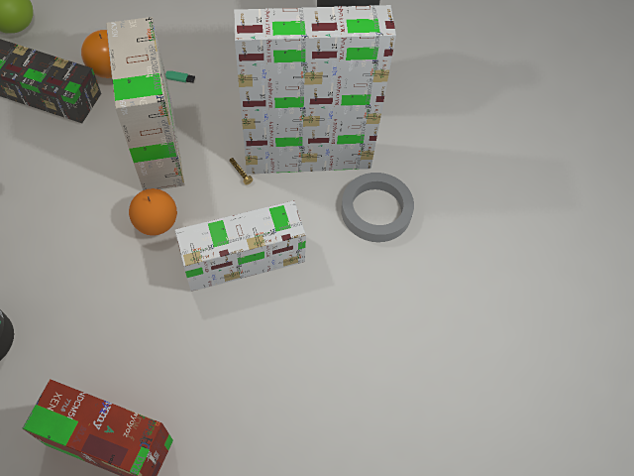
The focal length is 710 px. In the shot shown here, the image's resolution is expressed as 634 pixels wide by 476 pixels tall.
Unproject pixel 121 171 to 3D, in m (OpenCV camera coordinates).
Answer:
(-0.301, -0.103, 1.101)

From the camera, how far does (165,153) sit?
1.010 m

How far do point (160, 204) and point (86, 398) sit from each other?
0.292 m

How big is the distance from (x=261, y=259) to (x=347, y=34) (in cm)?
32.4

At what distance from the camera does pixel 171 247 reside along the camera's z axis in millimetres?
1043

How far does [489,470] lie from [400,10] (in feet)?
2.620

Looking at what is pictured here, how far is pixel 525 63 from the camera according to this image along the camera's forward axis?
123.3 centimetres

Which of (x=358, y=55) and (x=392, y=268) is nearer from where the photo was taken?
(x=358, y=55)

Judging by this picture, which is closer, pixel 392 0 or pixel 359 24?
pixel 359 24

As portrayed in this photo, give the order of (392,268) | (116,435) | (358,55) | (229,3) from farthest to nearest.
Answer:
(229,3)
(392,268)
(358,55)
(116,435)

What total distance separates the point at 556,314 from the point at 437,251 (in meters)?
0.190

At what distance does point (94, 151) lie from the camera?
1.116 m

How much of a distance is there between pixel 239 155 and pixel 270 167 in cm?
6.3

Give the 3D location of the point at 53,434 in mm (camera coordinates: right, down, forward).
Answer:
(-302, 226, 820)

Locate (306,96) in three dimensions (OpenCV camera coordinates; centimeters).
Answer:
(-1.4, -18.8, 95.1)

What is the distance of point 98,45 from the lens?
1126 millimetres

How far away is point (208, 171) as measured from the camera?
1.107 m

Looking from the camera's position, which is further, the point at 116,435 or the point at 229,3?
the point at 229,3

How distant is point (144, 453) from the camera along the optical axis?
0.814 m

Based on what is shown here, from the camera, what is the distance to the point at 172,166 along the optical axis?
3.413 feet

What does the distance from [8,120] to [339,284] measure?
592 mm

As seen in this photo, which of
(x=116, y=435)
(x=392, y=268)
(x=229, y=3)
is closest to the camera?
(x=116, y=435)

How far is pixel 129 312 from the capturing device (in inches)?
39.08
